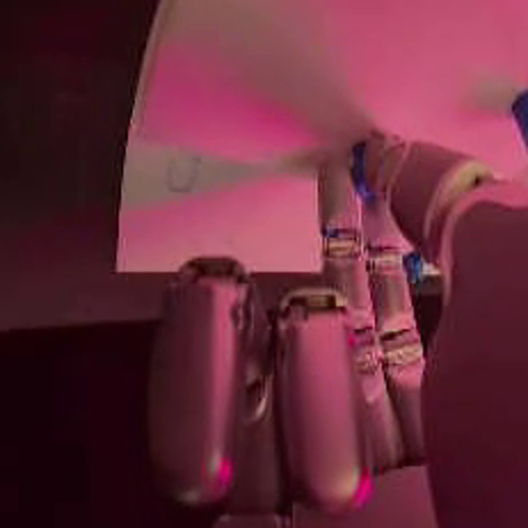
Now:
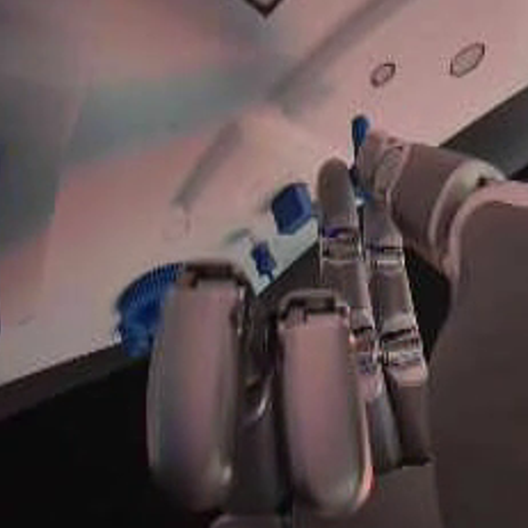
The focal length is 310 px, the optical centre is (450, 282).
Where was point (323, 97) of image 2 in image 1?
out of view
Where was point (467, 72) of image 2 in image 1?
out of view
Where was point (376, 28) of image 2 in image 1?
out of view
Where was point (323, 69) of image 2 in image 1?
out of view
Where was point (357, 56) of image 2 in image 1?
out of view
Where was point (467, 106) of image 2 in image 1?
out of view
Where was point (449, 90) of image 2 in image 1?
out of view
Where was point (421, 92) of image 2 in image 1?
out of view
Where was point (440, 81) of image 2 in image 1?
out of view
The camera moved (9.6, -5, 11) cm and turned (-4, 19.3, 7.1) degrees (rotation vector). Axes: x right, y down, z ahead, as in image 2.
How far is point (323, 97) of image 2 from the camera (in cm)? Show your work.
Same point in image 1: out of view, so can't triangulate
Depth ≈ 12.1 cm
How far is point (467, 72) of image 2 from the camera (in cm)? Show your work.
Same point in image 1: out of view, so can't triangulate
Depth ≈ 16.9 cm
